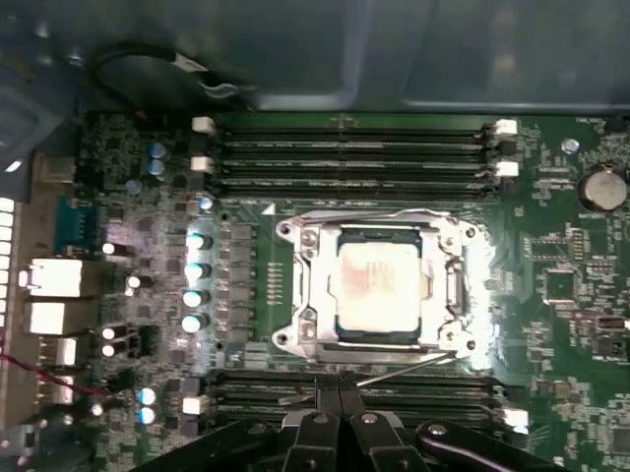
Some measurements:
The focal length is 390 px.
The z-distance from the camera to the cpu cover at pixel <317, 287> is 193 mm.
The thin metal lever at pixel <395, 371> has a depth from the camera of 192 mm.
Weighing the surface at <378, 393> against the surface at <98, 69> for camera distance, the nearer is the surface at <98, 69>.
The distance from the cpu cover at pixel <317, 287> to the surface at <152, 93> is 124 mm.
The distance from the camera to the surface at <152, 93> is 189 mm.
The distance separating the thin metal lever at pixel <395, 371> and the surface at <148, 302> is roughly 130 mm.
